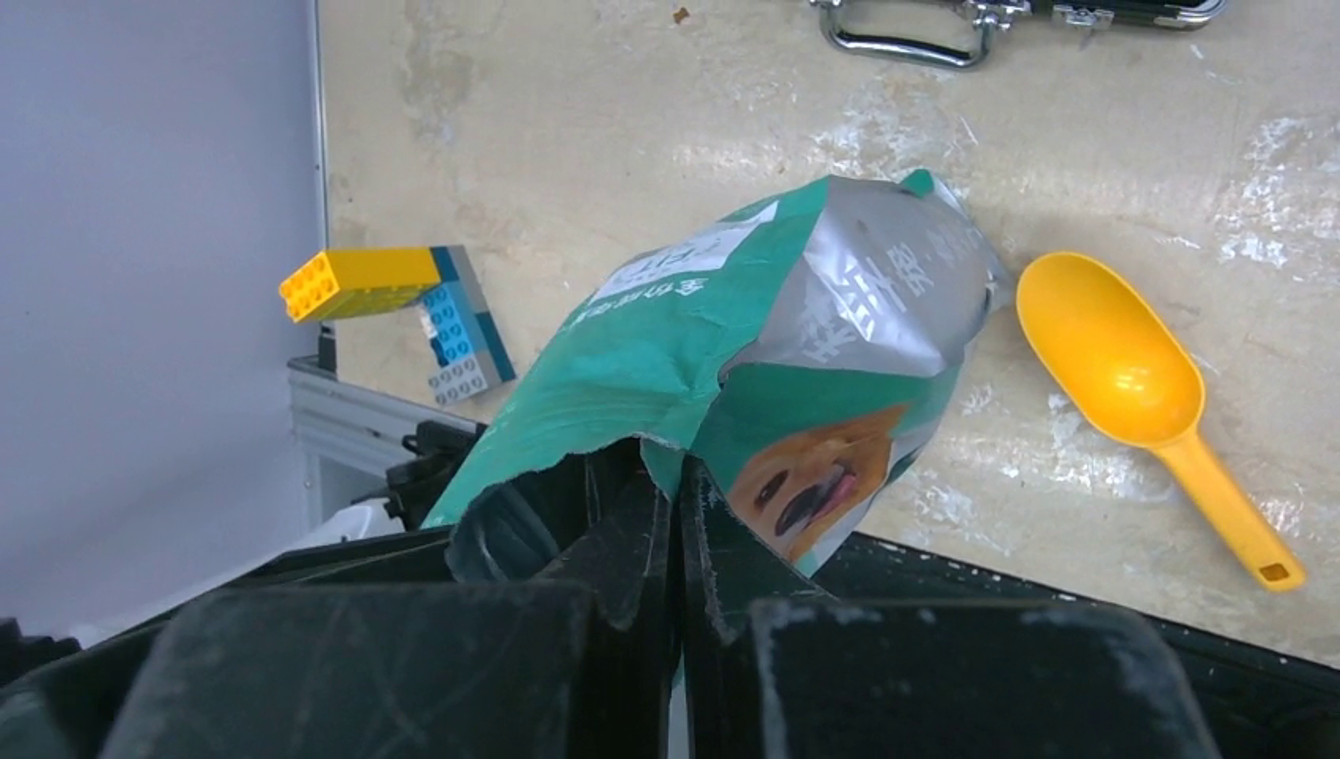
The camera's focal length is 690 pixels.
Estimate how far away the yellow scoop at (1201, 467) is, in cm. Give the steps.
True size ≈ 23.2 cm
Opposite edges: (1037, 259), (1295, 587)
Size in the image = √((1295 − 1037)² + (587 − 259)²) = 417 px
Depth = focal length × true size / size in the image = 690 × 23.2 / 417 = 38.4 cm
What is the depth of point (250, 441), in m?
0.715
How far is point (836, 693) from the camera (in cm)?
3.1
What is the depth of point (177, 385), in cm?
63.6
